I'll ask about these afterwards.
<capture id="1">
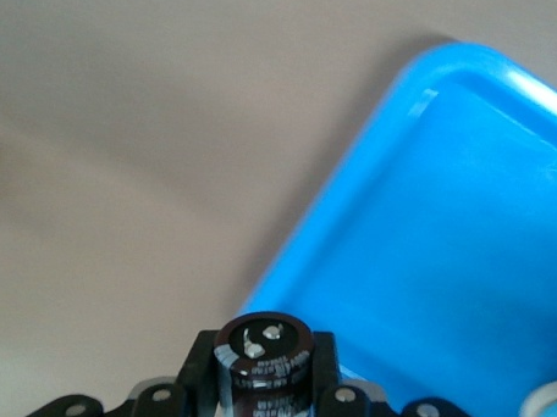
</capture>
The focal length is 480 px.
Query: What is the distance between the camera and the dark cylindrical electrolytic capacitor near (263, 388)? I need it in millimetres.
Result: 133 mm
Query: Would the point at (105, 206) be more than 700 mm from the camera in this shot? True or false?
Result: false
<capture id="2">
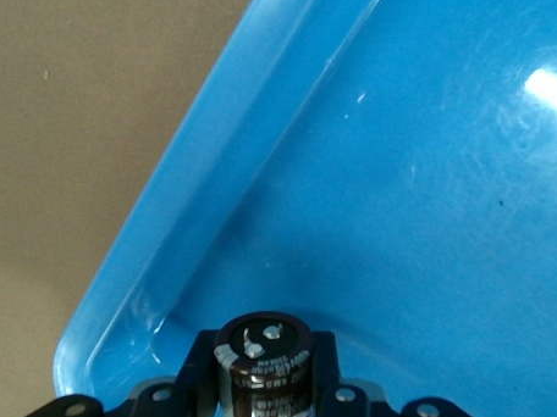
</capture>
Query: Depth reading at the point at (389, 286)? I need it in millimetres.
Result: 161 mm
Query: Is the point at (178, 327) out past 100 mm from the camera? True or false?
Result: true
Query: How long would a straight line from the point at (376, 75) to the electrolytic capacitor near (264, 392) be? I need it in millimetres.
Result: 98 mm
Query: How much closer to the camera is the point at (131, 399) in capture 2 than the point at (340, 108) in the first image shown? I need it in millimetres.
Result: 167 mm
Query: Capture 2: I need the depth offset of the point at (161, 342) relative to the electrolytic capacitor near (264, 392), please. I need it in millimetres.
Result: 51 mm
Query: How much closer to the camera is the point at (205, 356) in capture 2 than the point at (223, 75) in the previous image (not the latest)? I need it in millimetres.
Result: 155 mm
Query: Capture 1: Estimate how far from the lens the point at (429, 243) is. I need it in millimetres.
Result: 311 mm
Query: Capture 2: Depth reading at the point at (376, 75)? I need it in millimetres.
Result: 140 mm
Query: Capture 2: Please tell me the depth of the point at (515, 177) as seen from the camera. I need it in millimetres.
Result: 142 mm
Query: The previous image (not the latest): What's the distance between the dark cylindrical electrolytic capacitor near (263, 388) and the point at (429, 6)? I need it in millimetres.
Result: 230 mm
